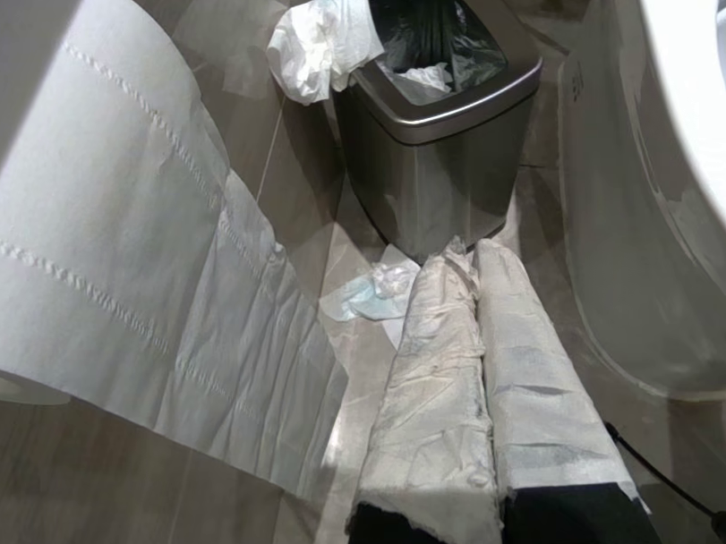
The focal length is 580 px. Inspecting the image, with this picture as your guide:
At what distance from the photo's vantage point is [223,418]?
0.244 metres

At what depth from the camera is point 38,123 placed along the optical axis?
14.3cm

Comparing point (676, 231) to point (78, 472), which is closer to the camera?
point (78, 472)

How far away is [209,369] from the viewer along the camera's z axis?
225mm

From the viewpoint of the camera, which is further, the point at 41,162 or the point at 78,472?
the point at 78,472

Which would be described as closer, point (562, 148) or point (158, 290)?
point (158, 290)

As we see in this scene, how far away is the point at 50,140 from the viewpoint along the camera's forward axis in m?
0.144

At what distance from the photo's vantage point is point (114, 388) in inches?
6.38

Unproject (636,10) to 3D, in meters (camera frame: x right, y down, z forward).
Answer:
(0.209, -0.200, 0.431)

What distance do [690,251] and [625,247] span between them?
216mm

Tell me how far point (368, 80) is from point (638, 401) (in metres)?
0.510

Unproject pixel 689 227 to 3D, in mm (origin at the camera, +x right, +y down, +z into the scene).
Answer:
(221, -30, 374)

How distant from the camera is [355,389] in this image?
2.441 ft

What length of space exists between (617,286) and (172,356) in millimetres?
569

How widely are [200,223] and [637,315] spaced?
555 mm

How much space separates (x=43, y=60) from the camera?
0.148 m

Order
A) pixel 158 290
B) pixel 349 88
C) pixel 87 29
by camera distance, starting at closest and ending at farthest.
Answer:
pixel 87 29, pixel 158 290, pixel 349 88

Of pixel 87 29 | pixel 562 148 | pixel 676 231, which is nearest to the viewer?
pixel 87 29

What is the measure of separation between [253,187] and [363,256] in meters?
0.320

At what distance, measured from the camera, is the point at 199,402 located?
219mm

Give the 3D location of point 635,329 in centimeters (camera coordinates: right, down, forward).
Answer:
(31.7, 6.7, 64.5)

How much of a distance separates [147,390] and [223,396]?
0.206 feet

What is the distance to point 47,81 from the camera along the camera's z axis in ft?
0.480
